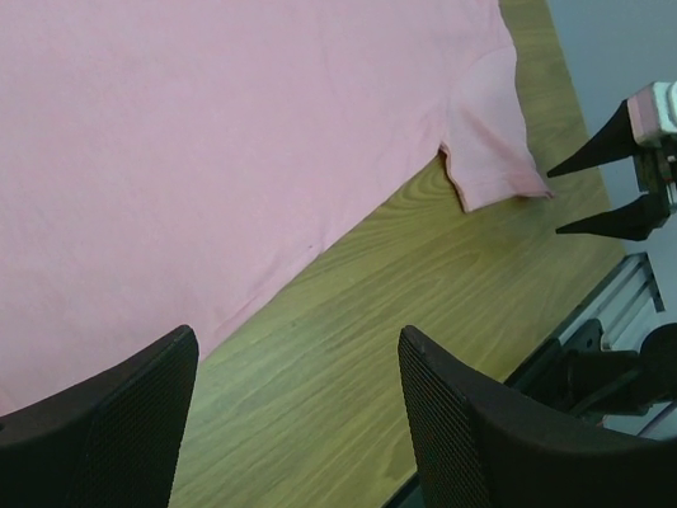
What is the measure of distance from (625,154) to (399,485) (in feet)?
1.202

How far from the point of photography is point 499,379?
442 millimetres

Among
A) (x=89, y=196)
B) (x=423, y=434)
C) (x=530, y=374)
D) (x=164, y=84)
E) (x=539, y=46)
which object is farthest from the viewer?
(x=539, y=46)

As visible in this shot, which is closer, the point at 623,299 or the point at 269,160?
the point at 269,160

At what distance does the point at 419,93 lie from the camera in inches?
17.11

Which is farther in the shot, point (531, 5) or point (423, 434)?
point (531, 5)

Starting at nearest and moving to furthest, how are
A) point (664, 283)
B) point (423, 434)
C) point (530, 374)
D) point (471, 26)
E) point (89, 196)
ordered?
point (423, 434) → point (89, 196) → point (530, 374) → point (471, 26) → point (664, 283)

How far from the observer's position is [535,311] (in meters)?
0.506

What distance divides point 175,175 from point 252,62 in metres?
0.099

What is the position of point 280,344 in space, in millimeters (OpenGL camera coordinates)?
(-35, -54, -294)

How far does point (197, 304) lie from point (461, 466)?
0.661 ft

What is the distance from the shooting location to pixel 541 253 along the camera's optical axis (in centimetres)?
53.6

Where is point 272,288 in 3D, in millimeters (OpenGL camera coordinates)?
(-40, -21, -296)

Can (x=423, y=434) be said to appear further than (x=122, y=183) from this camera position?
No

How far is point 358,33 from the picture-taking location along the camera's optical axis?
395 mm

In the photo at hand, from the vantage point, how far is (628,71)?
65.8 centimetres

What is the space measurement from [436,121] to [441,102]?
25mm

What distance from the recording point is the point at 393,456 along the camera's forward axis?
13.33 inches

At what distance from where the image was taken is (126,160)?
0.251m

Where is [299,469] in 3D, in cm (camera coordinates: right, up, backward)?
(-2.3, -12.7, -28.6)

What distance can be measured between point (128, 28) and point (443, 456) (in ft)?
0.882

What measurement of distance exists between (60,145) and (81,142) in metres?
0.010

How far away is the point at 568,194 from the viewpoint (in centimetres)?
60.8
